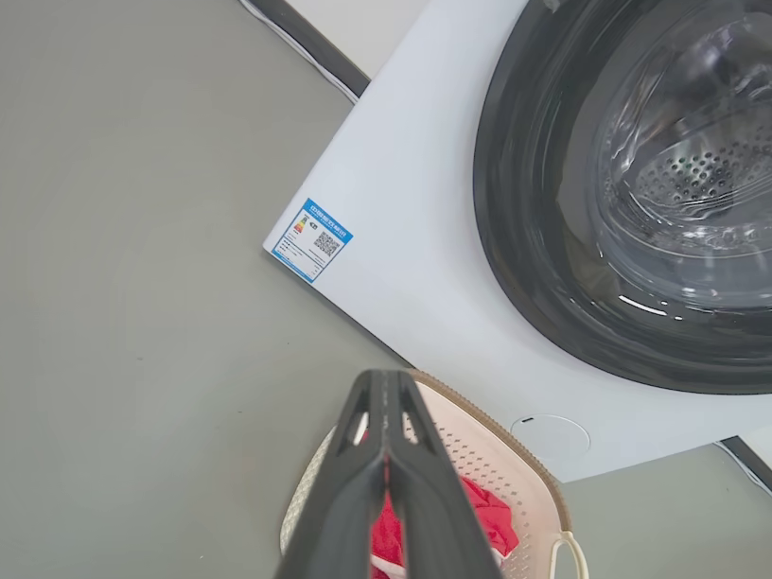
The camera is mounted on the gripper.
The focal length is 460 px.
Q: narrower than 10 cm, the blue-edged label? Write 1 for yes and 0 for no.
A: 1
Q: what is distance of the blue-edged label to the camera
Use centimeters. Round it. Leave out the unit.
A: 55
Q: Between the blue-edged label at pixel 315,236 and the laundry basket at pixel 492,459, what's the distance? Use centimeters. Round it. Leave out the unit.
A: 34
